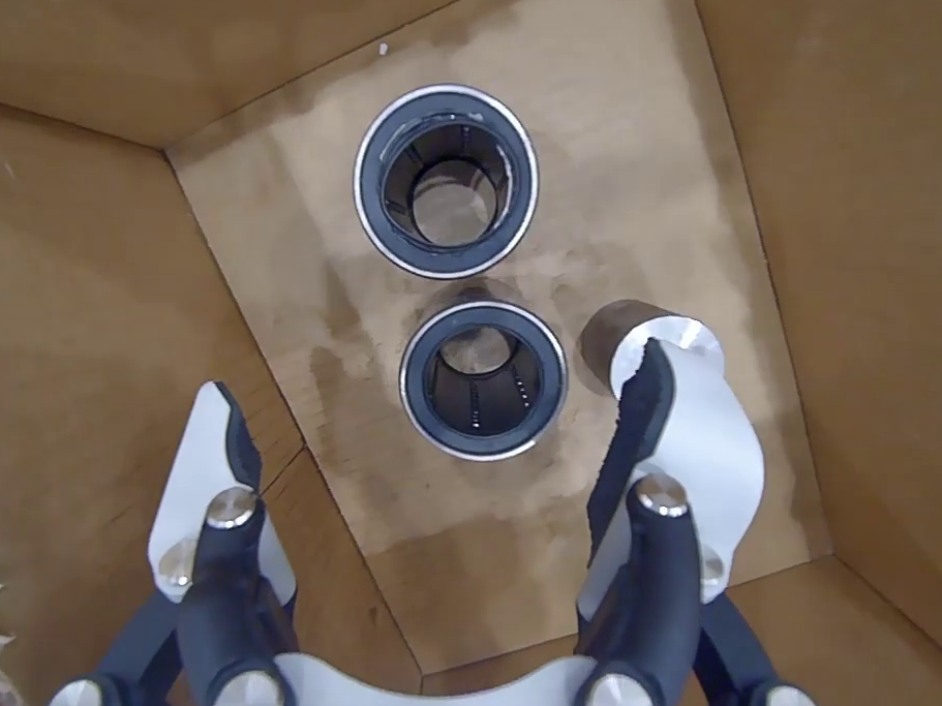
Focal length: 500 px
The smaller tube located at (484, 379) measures fifty millimetres across.
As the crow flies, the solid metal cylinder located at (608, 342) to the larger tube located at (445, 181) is ninety millimetres.
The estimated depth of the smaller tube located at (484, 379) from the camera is two hundred five millimetres.
